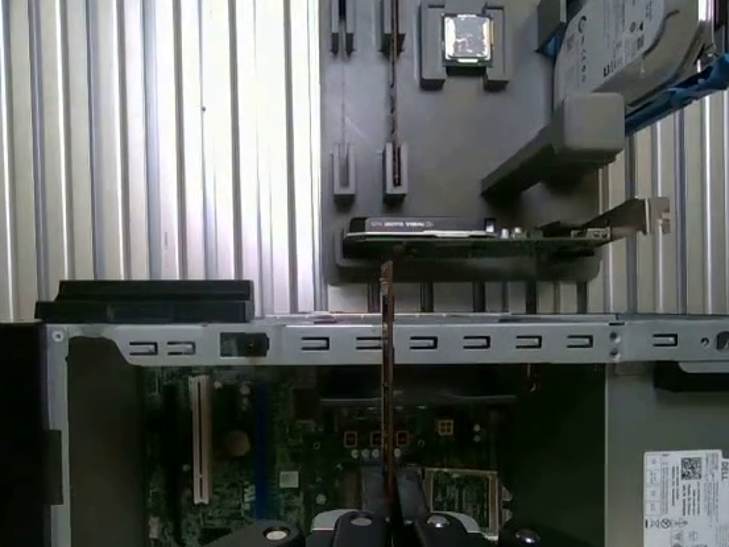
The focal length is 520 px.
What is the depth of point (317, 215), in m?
0.378
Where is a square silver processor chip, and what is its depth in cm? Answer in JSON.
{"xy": [469, 40], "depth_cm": 36.3}
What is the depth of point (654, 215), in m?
0.265
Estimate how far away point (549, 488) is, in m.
0.294
